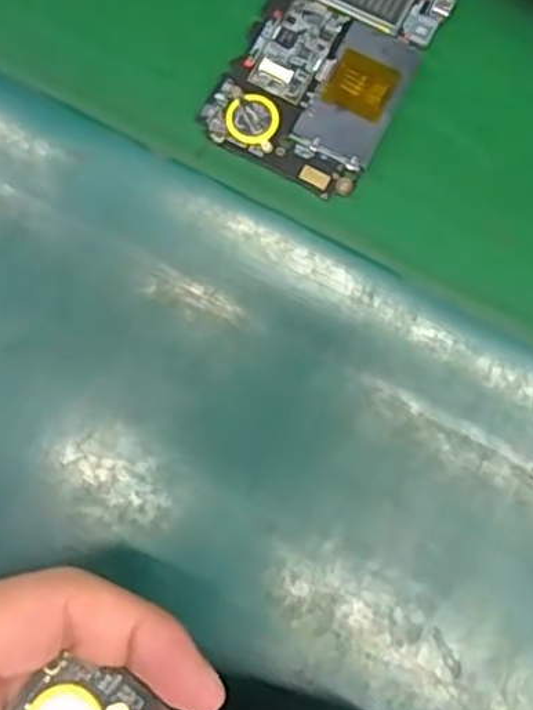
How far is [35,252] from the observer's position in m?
0.288

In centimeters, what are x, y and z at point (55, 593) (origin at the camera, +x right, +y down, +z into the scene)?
(-5.3, 5.9, 20.7)

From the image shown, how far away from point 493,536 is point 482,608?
0.023 metres

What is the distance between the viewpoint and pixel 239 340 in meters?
0.292

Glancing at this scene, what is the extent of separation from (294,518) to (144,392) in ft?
0.224

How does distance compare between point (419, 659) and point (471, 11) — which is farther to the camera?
point (471, 11)

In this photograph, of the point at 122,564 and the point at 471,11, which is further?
the point at 471,11

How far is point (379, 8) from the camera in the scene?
0.318m

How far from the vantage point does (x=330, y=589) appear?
0.288 meters

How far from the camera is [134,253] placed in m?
0.290

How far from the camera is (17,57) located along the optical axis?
0.300 metres

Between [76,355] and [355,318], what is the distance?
0.333 ft

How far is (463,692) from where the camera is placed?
0.285 meters

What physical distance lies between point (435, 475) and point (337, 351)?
5.4 cm

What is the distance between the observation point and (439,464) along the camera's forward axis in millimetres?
294

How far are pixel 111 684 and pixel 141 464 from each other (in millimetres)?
88

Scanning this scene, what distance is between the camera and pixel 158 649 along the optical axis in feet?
0.684

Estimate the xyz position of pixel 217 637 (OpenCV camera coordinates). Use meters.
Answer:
(-0.017, 0.094, 0.286)

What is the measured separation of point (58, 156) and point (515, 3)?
0.658 feet

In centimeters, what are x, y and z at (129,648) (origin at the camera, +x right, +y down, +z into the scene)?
(-3.5, 7.2, 20.8)
